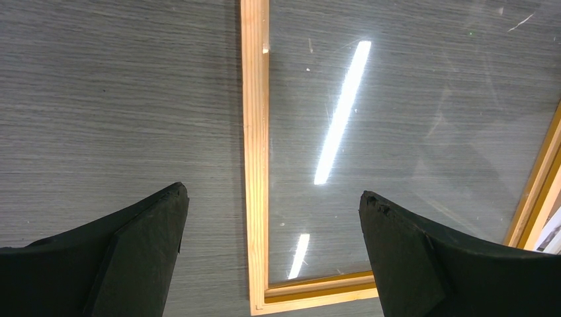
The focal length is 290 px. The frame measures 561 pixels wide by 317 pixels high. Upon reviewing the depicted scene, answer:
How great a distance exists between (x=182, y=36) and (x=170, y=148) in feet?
0.281

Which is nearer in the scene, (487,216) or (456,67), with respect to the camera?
(456,67)

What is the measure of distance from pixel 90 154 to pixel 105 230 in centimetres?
16.8

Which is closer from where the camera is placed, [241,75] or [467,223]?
[241,75]

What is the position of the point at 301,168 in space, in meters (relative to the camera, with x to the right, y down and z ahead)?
(0.019, 0.009, 0.259)

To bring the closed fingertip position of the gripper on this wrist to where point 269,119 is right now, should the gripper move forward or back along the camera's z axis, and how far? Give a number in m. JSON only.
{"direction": "forward", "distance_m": 0.087}

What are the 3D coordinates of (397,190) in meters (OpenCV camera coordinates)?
(0.119, 0.032, 0.289)

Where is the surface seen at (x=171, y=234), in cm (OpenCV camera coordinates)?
(-4.8, 3.3, 12.5)

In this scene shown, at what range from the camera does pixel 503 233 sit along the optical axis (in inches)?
13.46

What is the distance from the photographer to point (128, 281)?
8.9 cm

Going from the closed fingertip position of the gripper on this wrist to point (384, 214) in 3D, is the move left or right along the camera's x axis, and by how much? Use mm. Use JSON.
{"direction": "right", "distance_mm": 45}

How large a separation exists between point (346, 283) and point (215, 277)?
0.148m

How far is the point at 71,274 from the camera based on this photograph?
0.211 ft

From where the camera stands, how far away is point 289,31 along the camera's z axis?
213 mm

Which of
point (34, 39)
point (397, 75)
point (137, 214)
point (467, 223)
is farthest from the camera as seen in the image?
point (467, 223)

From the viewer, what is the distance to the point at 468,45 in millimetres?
242

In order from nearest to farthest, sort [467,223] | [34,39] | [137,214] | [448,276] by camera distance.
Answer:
[448,276], [137,214], [34,39], [467,223]

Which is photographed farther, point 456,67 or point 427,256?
point 456,67

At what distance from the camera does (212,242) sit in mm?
273

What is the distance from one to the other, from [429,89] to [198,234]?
24.8 cm

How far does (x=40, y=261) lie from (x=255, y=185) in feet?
0.638

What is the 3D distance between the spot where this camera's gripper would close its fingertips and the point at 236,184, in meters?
0.110

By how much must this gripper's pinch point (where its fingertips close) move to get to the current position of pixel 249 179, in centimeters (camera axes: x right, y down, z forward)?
(-2.4, -0.1, 9.5)

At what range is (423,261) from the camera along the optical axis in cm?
8.4

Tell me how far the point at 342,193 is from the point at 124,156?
0.641 ft

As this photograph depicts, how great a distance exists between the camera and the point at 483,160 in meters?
0.294

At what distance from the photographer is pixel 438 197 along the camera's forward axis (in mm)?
302
